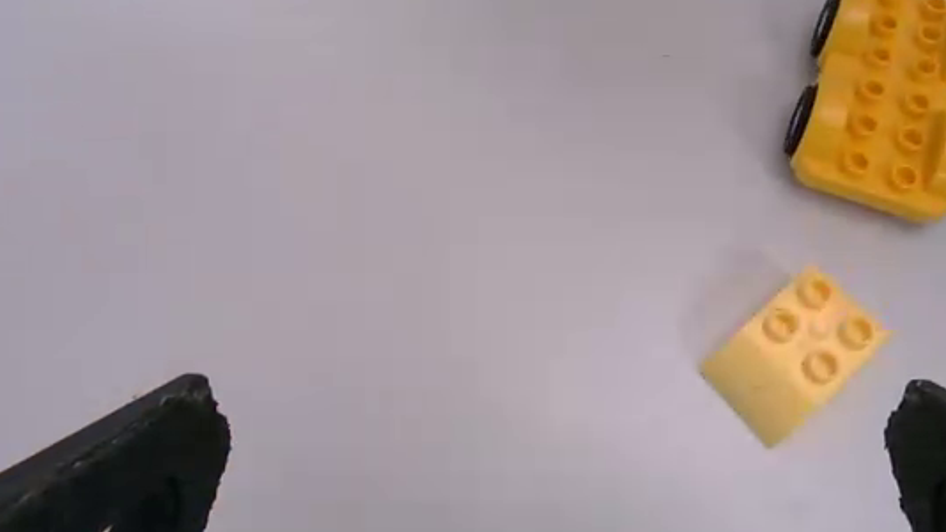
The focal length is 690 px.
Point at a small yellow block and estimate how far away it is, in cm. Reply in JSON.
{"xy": [812, 337], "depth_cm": 21.2}
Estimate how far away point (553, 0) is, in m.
0.301
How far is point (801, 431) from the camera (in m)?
0.219
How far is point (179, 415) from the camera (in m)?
0.084
